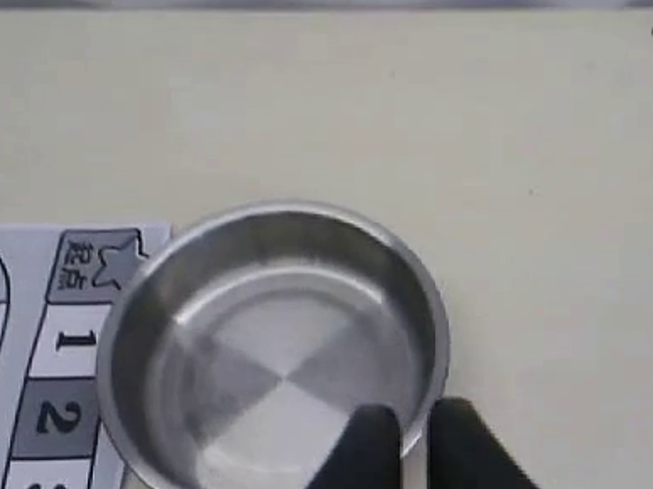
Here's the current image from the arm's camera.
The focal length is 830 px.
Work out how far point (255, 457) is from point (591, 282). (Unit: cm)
21
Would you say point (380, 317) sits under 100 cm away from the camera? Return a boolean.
True
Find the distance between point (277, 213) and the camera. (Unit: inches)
19
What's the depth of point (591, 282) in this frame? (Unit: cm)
47
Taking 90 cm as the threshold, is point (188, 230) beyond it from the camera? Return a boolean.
False
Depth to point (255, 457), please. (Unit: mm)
434
